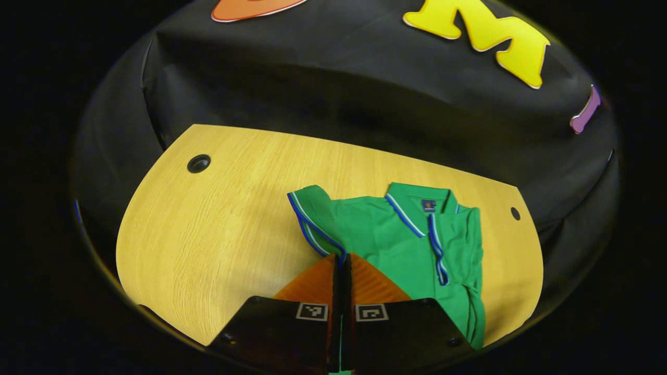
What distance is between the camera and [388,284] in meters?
0.085

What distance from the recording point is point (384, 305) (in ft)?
0.192

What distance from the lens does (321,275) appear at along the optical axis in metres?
0.098

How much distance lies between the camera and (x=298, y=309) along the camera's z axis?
0.057m

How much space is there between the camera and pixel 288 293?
0.245ft

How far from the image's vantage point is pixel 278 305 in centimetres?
5.8

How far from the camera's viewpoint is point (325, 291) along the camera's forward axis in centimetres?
7.8
